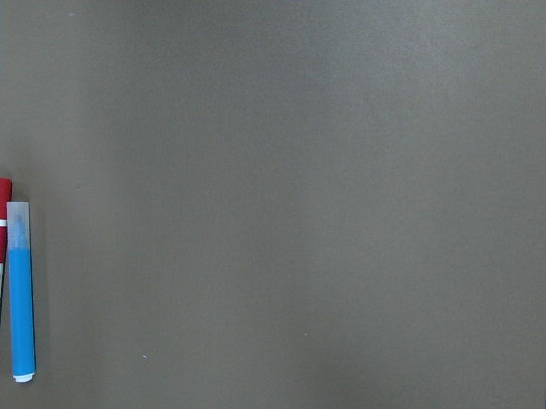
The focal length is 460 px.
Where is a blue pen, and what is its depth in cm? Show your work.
Location: (19, 263)
Edges: (16, 202), (24, 380)
Size in pixels = √((24 − 16)² + (380 − 202)²) = 178 px
Real size ≈ 13.2 cm
Depth = focal length × real size ÷ size in pixels = 460 × 13.2 ÷ 178 = 34.1 cm
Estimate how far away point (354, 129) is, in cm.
30.8
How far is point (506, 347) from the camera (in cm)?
29.3
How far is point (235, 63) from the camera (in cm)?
32.1
